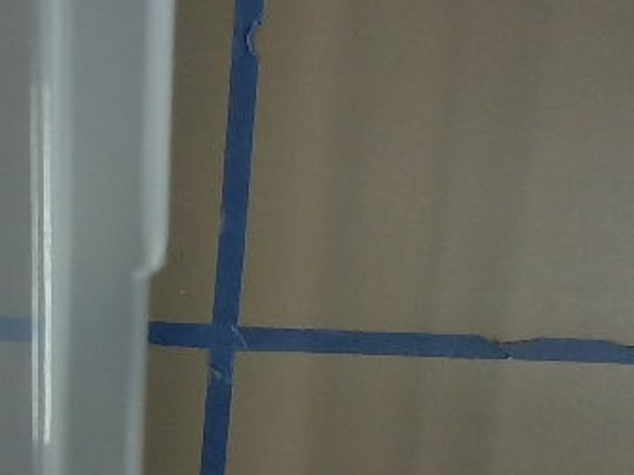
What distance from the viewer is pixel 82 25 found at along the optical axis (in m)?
0.298

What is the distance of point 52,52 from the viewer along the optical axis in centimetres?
29.9

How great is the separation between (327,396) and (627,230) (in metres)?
0.135

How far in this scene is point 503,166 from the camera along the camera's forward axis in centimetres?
34.1

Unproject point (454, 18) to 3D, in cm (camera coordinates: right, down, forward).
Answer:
(4.9, -7.9, 32.0)

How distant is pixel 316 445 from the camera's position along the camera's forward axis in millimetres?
363

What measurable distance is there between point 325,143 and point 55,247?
4.20 inches

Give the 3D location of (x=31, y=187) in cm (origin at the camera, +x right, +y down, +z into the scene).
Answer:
(-10.3, -1.8, 31.1)

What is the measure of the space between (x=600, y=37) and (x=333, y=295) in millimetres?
138

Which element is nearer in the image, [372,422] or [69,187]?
[69,187]

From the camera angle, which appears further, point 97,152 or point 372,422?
point 372,422

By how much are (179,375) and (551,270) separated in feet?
0.499

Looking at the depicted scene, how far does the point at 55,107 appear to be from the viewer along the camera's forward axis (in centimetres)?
30.4

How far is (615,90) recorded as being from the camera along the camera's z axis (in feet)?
1.114

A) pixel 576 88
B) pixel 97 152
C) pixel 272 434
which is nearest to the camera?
pixel 97 152

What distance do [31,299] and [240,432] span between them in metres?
0.099

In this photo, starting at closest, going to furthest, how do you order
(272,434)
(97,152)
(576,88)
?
1. (97,152)
2. (576,88)
3. (272,434)

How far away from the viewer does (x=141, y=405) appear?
0.345 metres

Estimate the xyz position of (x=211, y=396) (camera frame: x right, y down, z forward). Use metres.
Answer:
(-0.042, 0.063, 0.349)

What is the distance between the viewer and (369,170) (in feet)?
1.089

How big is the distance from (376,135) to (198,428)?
0.135 metres

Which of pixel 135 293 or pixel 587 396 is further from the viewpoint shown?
pixel 587 396

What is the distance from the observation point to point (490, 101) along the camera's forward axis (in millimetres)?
332
